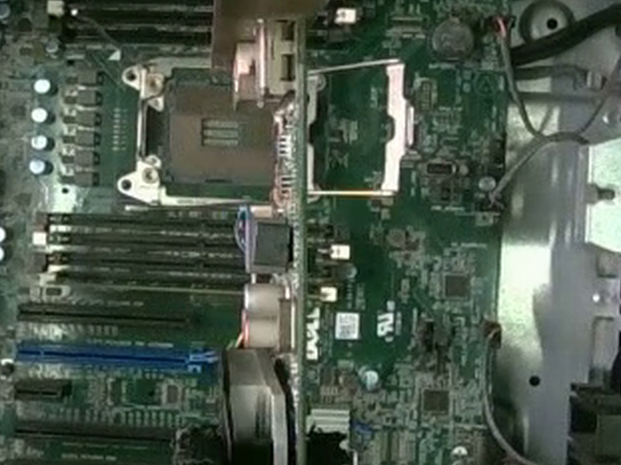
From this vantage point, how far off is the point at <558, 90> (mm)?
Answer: approximately 422 mm
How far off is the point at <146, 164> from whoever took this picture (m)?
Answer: approximately 0.394 m
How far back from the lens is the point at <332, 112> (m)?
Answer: approximately 0.399 m
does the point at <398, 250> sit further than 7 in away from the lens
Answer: yep
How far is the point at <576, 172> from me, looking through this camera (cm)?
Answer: approximately 41.8 cm
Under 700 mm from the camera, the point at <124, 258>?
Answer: yep
